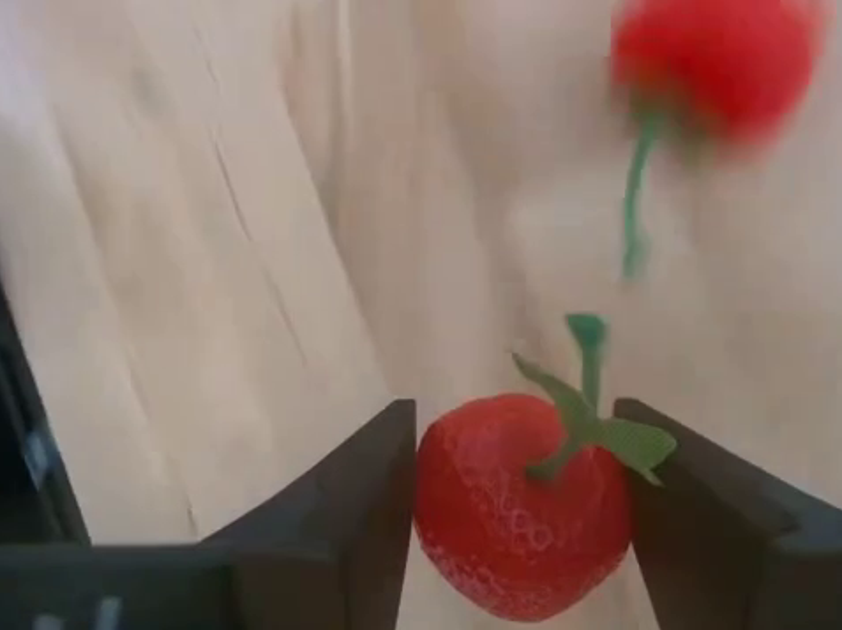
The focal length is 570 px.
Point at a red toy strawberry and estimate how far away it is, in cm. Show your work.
Location: (523, 505)
Opposite edges: (481, 399), (618, 563)
Span in the image = sqrt((618 - 481)**2 + (563 - 399)**2) = 214 px
Real span ~ 3.5 cm
Depth = focal length * real span / span in the image = 570 * 3.5 / 214 = 9.3 cm
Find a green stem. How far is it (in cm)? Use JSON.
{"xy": [629, 230], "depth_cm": 14.6}
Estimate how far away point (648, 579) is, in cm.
8.8
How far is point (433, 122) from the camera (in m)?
0.159
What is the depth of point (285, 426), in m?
0.191
